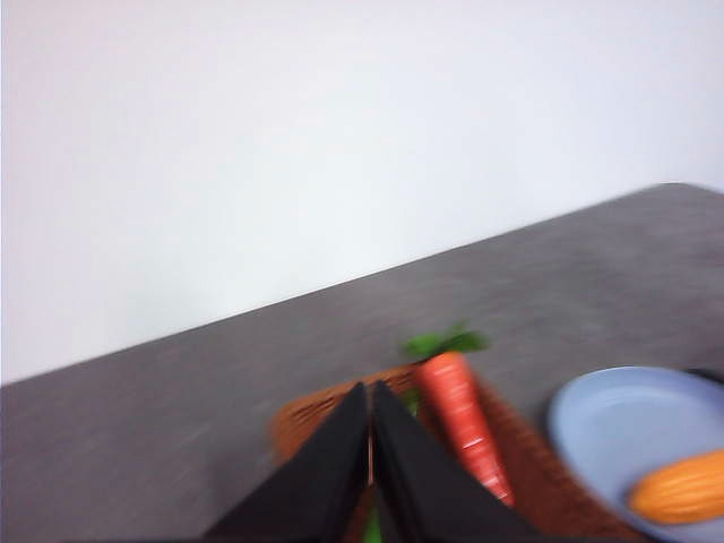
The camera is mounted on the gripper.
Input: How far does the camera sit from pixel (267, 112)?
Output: Its depth is about 65 centimetres.
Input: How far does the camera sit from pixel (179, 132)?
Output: Its depth is about 61 centimetres.
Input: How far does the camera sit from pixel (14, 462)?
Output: Its depth is about 52 centimetres.
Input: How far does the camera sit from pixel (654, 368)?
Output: Its depth is about 58 centimetres.
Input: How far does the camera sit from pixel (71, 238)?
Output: Its depth is about 60 centimetres.
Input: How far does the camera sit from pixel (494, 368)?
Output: Its depth is about 60 centimetres.
